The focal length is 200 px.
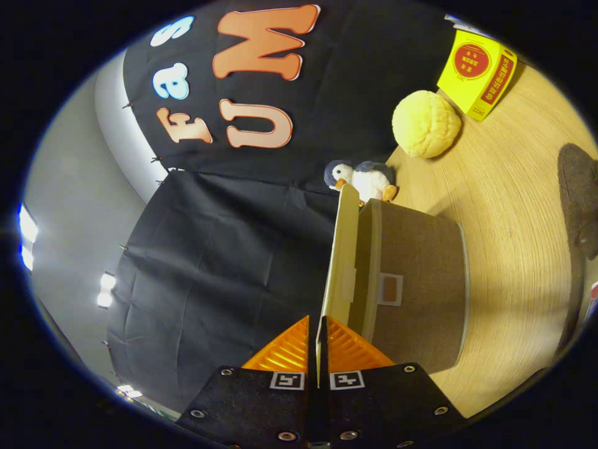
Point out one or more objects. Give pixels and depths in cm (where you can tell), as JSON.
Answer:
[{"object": "wooden table", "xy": [512, 206]}, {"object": "small plush penguin", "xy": [362, 178], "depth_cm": 53.4}, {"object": "yellow carton", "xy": [478, 72]}, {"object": "dark shoe", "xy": [583, 199]}, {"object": "brown fabric storage box", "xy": [418, 281], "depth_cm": 18.4}, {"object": "yellow bumpy ball", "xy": [427, 123], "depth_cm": 26.8}]

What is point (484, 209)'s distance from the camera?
0.681 feet

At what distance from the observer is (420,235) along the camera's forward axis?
0.693 feet

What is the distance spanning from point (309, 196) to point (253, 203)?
0.32 m

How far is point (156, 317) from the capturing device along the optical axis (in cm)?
70.8

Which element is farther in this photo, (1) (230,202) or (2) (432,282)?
(1) (230,202)

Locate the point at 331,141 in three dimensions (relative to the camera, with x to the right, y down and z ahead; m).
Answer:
(0.123, -0.379, 0.747)

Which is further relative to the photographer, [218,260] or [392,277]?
[218,260]

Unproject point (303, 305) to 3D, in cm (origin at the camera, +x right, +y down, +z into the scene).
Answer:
(1.4, 40.1, 82.6)

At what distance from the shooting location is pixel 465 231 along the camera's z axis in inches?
9.62

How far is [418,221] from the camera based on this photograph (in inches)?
8.64

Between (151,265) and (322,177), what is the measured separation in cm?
106.3

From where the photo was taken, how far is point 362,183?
1.771 feet

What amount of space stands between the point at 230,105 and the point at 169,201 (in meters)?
0.84

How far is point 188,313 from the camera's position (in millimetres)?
749

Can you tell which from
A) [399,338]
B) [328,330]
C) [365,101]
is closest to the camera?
[328,330]

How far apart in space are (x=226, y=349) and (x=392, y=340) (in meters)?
0.81

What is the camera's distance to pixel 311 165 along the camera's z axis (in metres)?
0.94
